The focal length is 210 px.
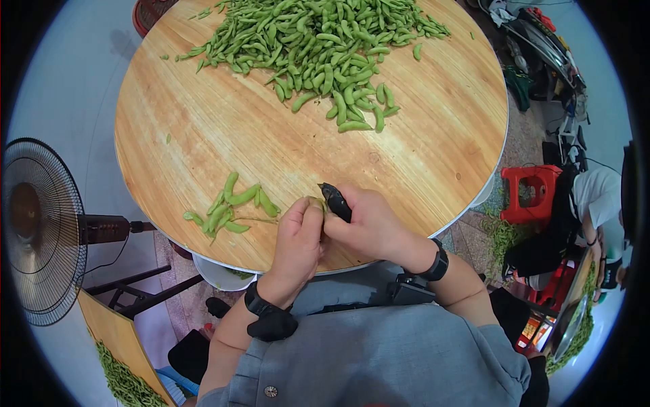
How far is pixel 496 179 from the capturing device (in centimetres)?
106.1

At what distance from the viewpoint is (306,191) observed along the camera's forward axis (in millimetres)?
314

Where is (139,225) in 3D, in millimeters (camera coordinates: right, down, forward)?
(-802, 134, 642)

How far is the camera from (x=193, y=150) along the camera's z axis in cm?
32.0

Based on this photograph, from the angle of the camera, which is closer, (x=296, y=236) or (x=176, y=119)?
(x=296, y=236)

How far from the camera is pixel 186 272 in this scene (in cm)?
107.2

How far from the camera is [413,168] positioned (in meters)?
0.316

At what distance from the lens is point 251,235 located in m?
0.310

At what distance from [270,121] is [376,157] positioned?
18.1 centimetres

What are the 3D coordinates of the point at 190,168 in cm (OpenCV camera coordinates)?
(-23.7, -4.7, 31.8)

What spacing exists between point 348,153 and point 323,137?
0.047 metres

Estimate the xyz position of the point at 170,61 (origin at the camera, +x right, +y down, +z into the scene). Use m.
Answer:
(-0.384, -0.337, 0.338)

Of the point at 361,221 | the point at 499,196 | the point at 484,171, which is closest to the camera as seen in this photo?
the point at 361,221

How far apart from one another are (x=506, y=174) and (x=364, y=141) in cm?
142.6

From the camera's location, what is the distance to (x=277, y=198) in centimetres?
31.2

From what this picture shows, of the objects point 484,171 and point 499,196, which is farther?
point 499,196

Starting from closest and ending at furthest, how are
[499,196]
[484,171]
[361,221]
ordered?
[361,221]
[484,171]
[499,196]

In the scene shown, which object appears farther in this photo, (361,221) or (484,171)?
(484,171)

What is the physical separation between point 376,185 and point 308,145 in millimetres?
123

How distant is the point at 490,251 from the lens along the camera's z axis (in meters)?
1.021

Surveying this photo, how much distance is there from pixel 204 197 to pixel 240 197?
0.075 meters

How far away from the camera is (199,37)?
34.4 centimetres

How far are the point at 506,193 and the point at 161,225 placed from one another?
1797mm
